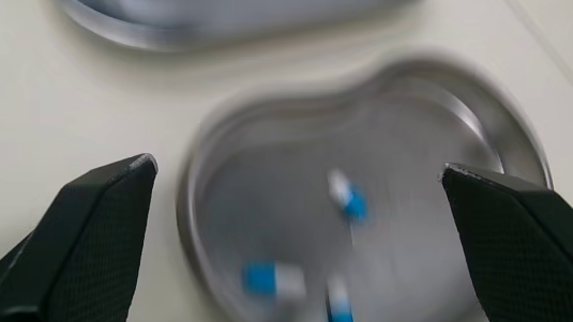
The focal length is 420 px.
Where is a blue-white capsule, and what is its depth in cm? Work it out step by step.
Location: (280, 281)
Endpoints: (274, 262), (274, 297)
Span in the image = 297 - 262 = 35 px
Actual span ~ 1.3 cm
Depth = focal length * actual span / span in the image = 420 * 1.3 / 35 = 15.6 cm
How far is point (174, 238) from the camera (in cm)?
15.2
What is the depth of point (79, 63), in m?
0.17
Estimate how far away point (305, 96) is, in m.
0.18
